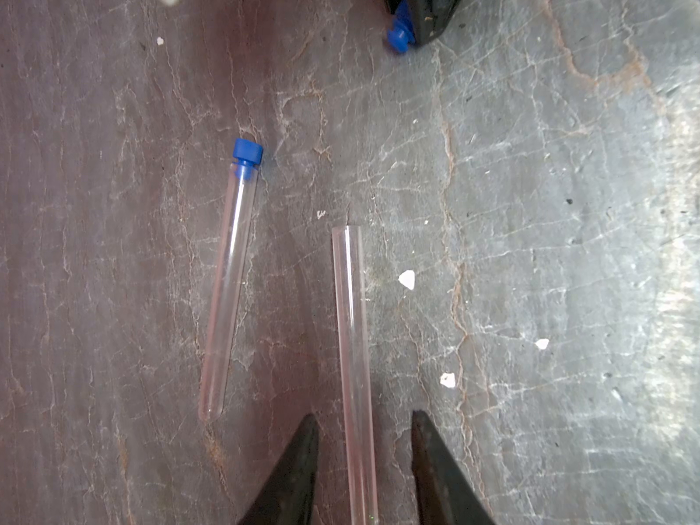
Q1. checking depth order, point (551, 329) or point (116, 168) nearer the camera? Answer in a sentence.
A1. Point (551, 329) is closer.

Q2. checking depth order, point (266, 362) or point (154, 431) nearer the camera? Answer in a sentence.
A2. Point (266, 362) is closer.

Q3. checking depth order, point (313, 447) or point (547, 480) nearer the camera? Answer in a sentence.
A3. Point (313, 447) is closer.

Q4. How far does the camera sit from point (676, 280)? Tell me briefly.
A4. Roughly 10.4 cm from the viewpoint.

